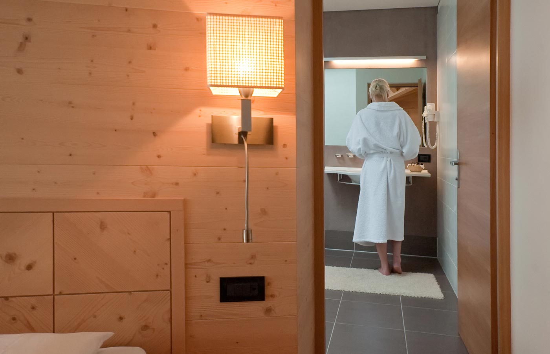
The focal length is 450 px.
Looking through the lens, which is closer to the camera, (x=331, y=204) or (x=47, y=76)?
(x=47, y=76)

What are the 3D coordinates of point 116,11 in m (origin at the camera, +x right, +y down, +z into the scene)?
(-0.48, -0.50, 1.38)

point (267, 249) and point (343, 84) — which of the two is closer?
point (267, 249)

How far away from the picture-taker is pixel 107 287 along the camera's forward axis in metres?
1.42

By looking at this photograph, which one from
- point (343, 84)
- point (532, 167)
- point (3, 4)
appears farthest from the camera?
point (343, 84)

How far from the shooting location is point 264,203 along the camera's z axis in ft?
4.84

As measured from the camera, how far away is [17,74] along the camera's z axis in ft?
4.45

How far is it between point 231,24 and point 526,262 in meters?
1.38

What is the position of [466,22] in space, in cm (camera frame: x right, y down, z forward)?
(100, -81, 237)

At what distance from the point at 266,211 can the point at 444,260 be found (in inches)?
112

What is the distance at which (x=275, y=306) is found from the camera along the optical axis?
1504 mm

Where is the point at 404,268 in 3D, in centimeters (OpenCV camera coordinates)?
(116, 81, 404)

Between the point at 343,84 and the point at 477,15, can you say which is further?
the point at 343,84

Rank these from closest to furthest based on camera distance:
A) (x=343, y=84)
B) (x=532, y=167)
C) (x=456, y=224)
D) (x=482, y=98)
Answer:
(x=532, y=167), (x=482, y=98), (x=456, y=224), (x=343, y=84)

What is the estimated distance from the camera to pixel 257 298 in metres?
1.49

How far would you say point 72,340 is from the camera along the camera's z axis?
1.22 meters

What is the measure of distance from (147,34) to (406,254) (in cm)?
371

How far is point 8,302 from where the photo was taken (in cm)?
138

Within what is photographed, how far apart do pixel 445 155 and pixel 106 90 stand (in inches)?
120

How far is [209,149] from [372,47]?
3.42m

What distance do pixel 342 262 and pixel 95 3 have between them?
3307mm

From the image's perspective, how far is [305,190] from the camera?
1.66m

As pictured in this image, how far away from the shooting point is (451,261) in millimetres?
3512
